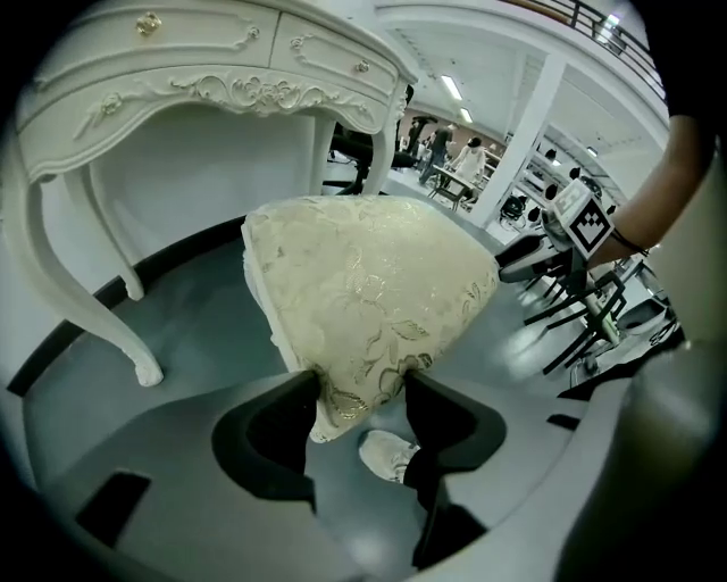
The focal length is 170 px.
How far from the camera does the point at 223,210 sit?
0.581 meters

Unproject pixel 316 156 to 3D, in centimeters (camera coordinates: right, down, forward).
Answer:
(-22.3, -64.2, 70.0)

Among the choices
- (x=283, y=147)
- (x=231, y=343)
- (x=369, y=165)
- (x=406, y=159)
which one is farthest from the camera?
(x=369, y=165)

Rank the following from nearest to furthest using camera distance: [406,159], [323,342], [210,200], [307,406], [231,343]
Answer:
[307,406]
[323,342]
[231,343]
[210,200]
[406,159]

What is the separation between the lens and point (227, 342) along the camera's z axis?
1.401 ft

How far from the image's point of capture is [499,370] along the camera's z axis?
0.695m

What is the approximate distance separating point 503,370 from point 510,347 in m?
0.179

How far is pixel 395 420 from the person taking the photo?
1.361ft

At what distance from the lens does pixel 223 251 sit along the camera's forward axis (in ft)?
2.054

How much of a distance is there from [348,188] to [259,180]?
0.629 meters

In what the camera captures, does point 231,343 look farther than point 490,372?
No

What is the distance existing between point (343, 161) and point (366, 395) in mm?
1417

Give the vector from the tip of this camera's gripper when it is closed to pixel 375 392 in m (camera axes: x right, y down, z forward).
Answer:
(0.000, 0.007, -0.020)

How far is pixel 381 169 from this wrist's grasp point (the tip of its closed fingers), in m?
0.681

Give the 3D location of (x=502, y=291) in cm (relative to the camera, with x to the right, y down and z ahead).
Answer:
(106.5, 2.3, 109.7)

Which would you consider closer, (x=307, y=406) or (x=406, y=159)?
(x=307, y=406)

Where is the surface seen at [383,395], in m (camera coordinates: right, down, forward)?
(0.012, 0.062, 0.090)

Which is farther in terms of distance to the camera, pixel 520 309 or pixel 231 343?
pixel 520 309

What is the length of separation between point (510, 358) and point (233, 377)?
124.4cm

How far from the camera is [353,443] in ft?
1.179

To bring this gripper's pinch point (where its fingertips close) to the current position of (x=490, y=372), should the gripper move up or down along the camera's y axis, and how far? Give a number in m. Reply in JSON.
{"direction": "down", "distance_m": 0.357}

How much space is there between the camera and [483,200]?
172.2 centimetres

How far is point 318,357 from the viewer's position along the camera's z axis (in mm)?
93

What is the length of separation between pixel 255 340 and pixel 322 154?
84.4cm

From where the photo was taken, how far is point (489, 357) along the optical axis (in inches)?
28.76

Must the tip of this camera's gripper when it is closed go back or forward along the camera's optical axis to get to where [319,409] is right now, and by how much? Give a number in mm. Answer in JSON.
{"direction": "back", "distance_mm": 24}

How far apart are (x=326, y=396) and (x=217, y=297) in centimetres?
64.4
